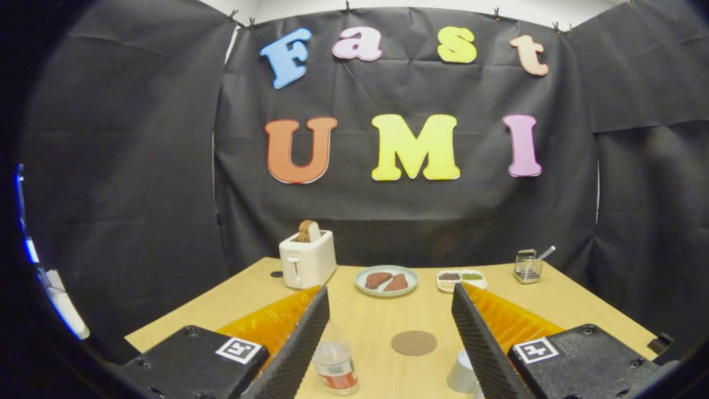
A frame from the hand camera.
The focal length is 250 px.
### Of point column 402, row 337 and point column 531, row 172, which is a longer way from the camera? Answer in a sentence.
Point column 531, row 172 lies farther out.

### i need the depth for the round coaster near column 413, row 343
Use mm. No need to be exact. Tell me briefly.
Somewhere near 441 millimeters.

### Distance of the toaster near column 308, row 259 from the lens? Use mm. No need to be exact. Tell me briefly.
Depth: 721 millimeters.

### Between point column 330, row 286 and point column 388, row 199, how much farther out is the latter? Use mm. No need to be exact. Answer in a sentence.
The gap is 192 millimeters.

